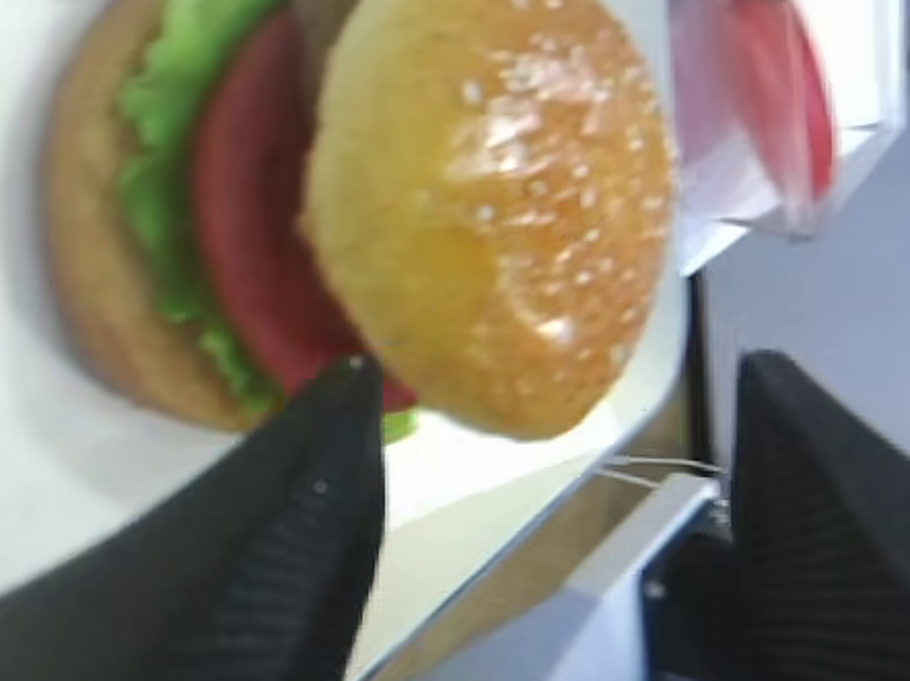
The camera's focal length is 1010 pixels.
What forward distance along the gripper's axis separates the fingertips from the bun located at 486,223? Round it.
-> 4 cm
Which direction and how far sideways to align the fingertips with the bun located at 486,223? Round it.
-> left by 1 cm
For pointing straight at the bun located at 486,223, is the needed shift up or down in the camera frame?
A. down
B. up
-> B
